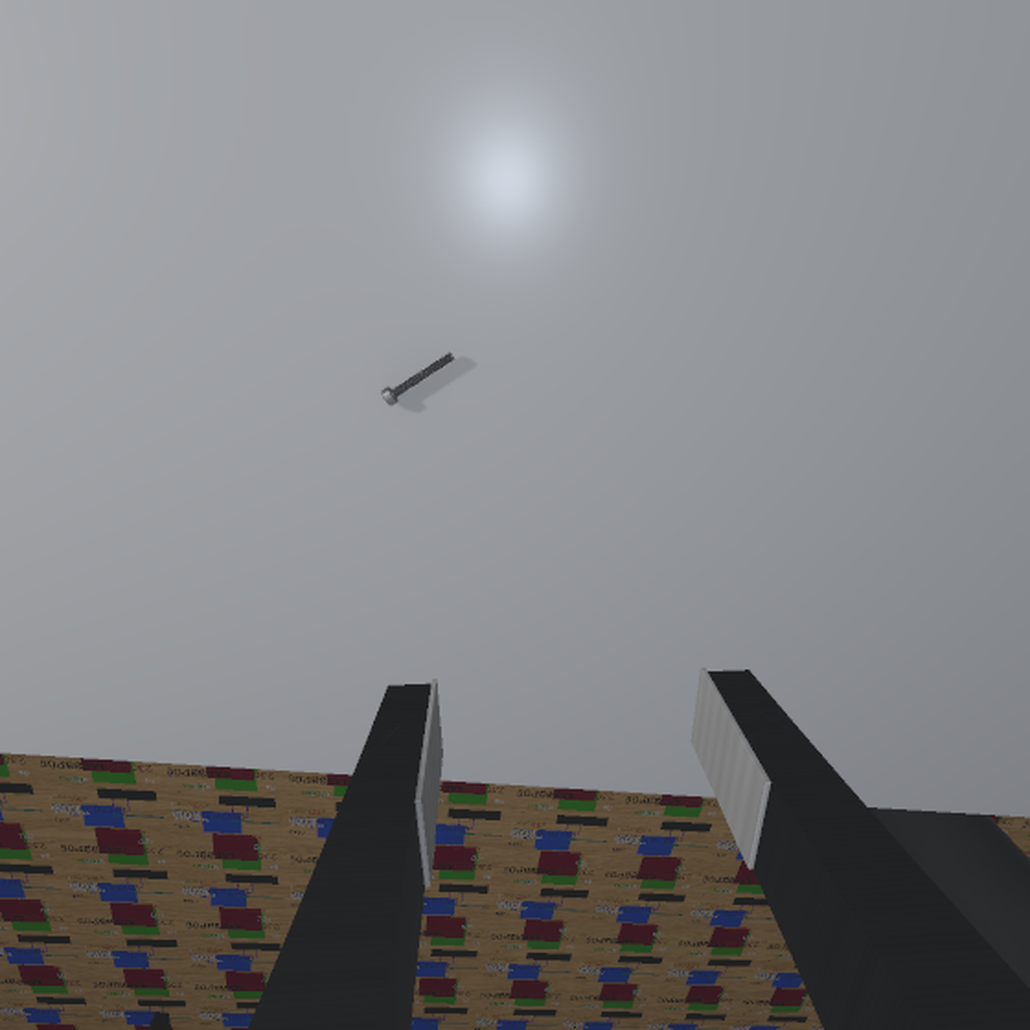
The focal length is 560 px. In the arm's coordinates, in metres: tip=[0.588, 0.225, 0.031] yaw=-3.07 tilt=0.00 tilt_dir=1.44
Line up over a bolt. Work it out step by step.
Bolt: pixel (414, 379)
Spot straight below the gripper: (522, 468)
Error right in the picture ≈ -0.035 m
Error up in the picture ≈ 0.032 m
Picture right, in the arm's axes = (cos(yaw), sin(yaw)) = (cos(-3.07), sin(-3.07)) = (-0.997, -0.072)
Picture up, in the arm's axes = (-sin(yaw), cos(yaw)) = (0.072, -0.997)
Move = error right · picture right + error up · picture up = -0.035 · (-0.997, -0.072) + 0.032 · (0.072, -0.997) = (0.037, -0.029) m
Target = tip + move = (0.588, 0.225) + (0.037, -0.029) = (0.625, 0.196) m
Distance to move = √(0.037² + (-0.029)²) = 0.047 m
Already lined up (within 0.02 m)? 0.047 ≥ 0.02, so no
